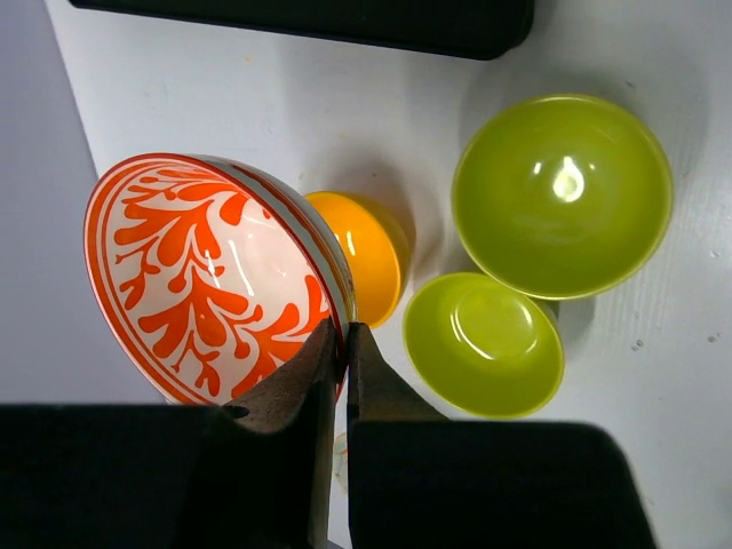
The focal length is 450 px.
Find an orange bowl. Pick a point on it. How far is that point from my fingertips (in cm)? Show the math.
Where the fingertips would meet: at (346, 330), depth ≈ 14.9 cm
Orange bowl: at (366, 257), depth ≈ 36.3 cm
Forward = object depth − fingertip depth = 36.3 − 14.9 = 21.4 cm
Right of the fingertips ≈ 0.8 cm
Down from the fingertips ≈ -3.4 cm
Straight-line distance = √(forward² + right² + down²) = √(21.4² + 0.8² + (-3.4)²) = 21.7 cm
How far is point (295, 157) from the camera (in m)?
0.389
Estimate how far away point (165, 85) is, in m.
0.442
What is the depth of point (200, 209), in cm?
17.9
